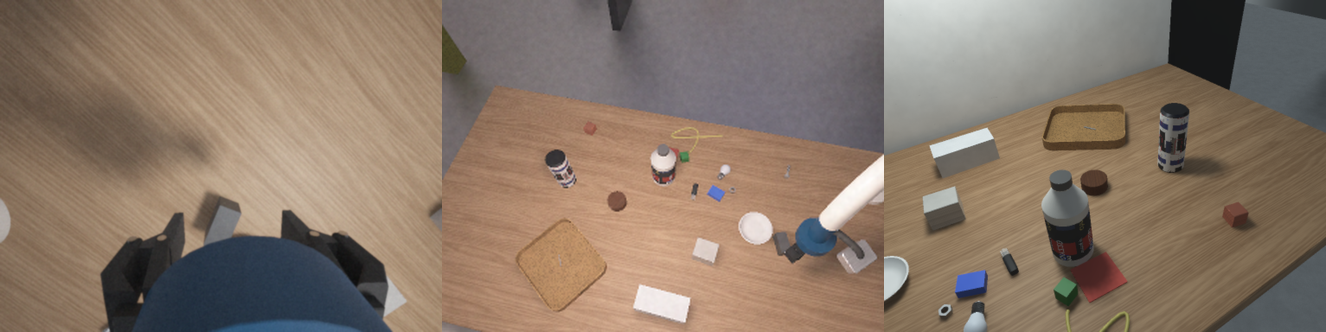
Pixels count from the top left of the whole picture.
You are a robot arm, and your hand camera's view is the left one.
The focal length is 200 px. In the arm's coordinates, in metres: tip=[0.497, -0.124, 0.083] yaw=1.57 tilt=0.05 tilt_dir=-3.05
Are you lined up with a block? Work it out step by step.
Block: pixel (222, 220)
Spot straight below the gripper: (226, 184)
Offset right in the image: about -0.006 m
Offset up in the image: about -0.034 m
Image right, in the arm's axes = (cos(yaw), sin(yaw)) = (cos(1.57), sin(1.57)) = (0.001, 1.000)
Image up, in the arm's axes = (-sin(yaw), cos(yaw)) = (-1.000, 0.001)
Move = offset right * image right + offset up * image up = -0.006 * (0.001, 1.000) + (-0.034) * (-1.000, 0.001) = (0.034, -0.006) m
Goal = tip + move = (0.497, -0.124) + (0.034, -0.006) = (0.531, -0.130) m
Length of the move = sqrt(0.034^2 + (-0.006)^2) = 0.035 m
Lined up (within 0.02 m)? 0.035 >= 0.02, so no
